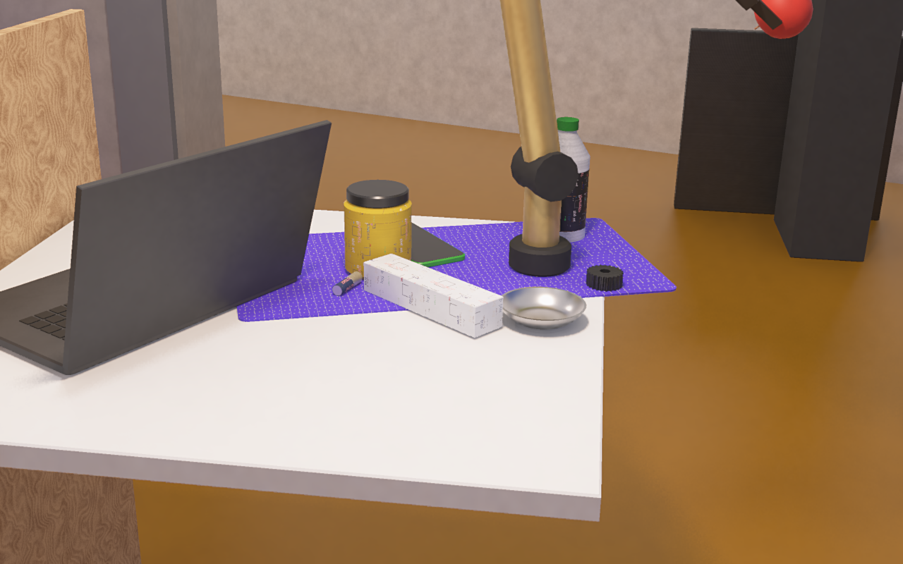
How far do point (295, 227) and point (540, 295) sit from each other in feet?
0.981

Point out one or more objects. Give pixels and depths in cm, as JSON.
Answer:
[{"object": "bowl", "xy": [542, 307], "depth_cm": 128.3}, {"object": "box", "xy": [434, 295], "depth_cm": 123.5}]

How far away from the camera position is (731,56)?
367.9 cm

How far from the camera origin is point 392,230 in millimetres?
1333

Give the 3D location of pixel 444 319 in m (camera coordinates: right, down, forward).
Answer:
(-0.008, 0.042, 1.233)

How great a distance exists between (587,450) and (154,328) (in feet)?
1.602

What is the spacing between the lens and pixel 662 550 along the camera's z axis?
1.997 metres

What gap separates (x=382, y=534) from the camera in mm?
2026

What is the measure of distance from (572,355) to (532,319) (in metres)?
0.064

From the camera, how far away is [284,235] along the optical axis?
4.202 feet

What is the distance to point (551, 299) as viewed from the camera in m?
1.288

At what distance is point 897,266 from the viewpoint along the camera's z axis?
3.395 meters

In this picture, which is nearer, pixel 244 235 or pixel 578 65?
pixel 244 235

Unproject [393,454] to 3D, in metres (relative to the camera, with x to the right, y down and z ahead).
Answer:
(-0.052, 0.154, 0.976)

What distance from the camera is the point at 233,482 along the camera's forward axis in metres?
0.965

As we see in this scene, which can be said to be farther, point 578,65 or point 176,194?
point 578,65

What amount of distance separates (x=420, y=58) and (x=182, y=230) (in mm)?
3976

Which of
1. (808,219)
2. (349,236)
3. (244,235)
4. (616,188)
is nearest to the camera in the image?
(244,235)
